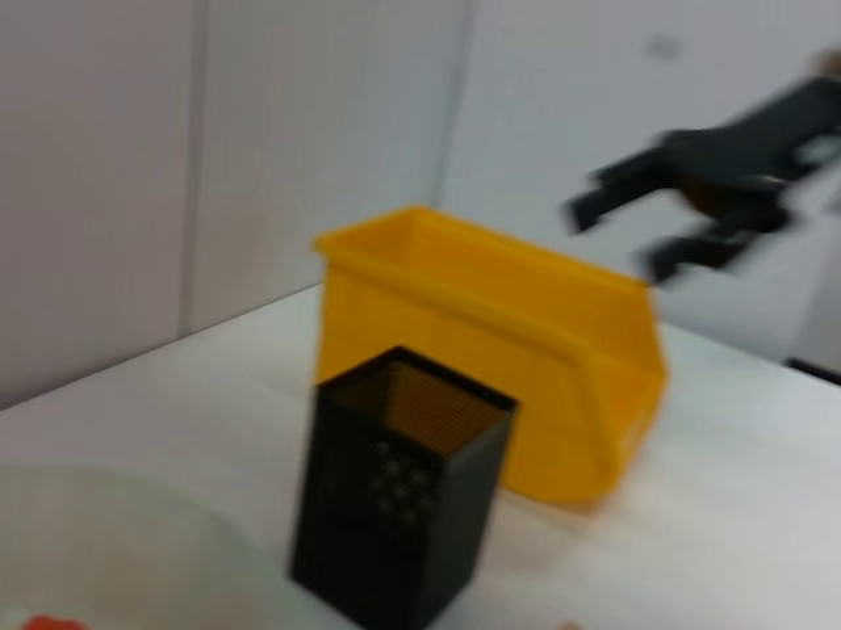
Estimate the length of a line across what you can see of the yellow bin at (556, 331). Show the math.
Physical size ≈ 23.4 cm
Edge pixels: (324, 300), (655, 413)
Size in the image = √((655 - 324)² + (413 - 300)²) = 350 px
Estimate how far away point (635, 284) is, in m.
0.55
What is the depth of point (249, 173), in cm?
59.9
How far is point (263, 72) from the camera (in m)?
0.57
